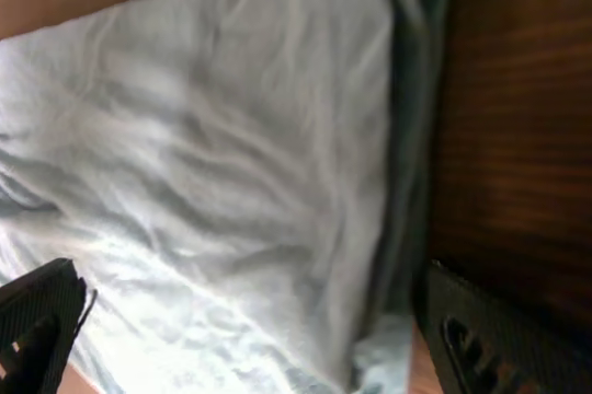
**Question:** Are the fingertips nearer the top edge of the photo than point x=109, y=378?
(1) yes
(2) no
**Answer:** 1

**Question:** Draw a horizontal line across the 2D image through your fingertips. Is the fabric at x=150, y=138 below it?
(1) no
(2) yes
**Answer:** 1

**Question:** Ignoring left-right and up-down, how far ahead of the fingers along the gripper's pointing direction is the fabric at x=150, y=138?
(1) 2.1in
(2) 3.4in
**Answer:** 2

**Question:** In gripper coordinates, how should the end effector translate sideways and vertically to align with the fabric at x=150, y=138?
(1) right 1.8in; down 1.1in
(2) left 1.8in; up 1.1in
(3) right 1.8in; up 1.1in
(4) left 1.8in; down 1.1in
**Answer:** 2

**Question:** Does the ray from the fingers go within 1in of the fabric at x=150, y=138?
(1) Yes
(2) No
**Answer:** 2

